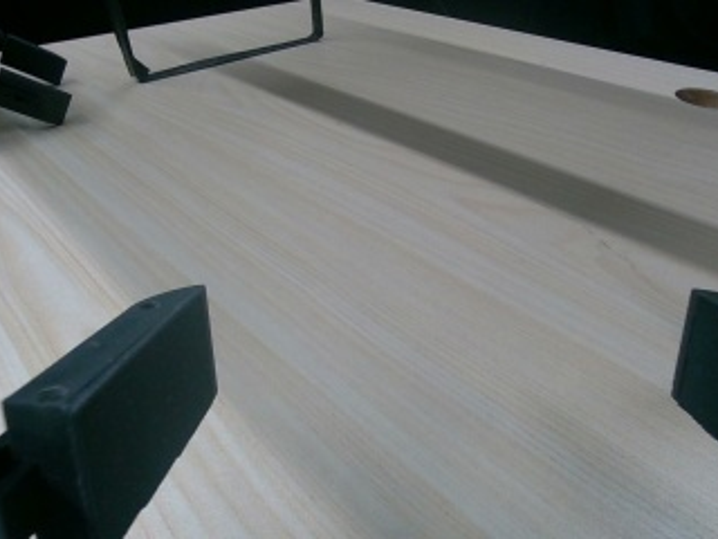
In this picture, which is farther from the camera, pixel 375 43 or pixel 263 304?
pixel 375 43

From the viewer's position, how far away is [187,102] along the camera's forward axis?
40.6 cm

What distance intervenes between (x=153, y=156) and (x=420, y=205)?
181 millimetres

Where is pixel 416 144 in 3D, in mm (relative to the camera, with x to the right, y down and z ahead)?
(39, -85, 329)

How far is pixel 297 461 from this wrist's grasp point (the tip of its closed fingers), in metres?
0.076

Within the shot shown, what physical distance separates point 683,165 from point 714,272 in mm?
116

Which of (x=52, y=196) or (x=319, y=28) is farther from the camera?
(x=319, y=28)

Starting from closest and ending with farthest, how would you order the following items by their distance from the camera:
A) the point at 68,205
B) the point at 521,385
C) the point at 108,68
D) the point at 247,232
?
the point at 521,385 < the point at 247,232 < the point at 68,205 < the point at 108,68

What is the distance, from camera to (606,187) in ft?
0.904

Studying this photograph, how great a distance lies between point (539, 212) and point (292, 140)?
0.175 m

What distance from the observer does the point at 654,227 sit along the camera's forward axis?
0.242 m

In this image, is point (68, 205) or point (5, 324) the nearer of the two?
point (5, 324)

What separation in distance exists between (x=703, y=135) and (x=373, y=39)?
0.361m

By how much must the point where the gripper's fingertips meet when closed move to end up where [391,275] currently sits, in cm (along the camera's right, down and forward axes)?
(-0.2, -0.4, 11.0)

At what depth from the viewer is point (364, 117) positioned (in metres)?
0.370

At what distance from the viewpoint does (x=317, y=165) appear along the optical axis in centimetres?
30.9

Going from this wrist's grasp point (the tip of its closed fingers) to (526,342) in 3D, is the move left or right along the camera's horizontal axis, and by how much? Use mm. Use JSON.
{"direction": "right", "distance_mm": 48}

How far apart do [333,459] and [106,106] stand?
14.36 inches

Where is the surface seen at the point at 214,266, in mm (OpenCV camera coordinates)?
(-66, -2, 232)

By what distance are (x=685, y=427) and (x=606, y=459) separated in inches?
1.25

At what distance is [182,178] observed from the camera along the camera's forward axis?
0.302 m

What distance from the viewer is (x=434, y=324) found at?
0.641 ft

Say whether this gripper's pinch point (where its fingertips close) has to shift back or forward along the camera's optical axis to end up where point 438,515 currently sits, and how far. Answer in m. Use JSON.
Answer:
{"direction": "forward", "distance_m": 0.025}

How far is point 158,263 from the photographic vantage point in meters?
0.234

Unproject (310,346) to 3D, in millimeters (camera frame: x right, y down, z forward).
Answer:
(-18, 30, 189)

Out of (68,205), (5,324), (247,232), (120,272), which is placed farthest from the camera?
(68,205)

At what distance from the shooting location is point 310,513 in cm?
13.9
